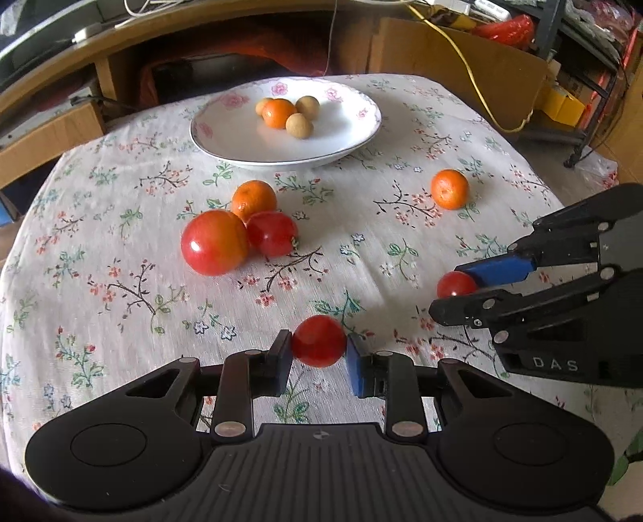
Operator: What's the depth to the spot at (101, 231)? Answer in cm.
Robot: 20.9 centimetres
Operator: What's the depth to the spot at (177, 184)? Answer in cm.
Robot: 24.5 centimetres
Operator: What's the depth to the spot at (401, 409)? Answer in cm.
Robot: 6.9 centimetres
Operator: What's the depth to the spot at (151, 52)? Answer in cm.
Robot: 34.9 centimetres
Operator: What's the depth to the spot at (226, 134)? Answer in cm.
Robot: 27.3 centimetres
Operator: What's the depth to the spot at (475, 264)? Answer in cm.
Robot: 17.7 centimetres
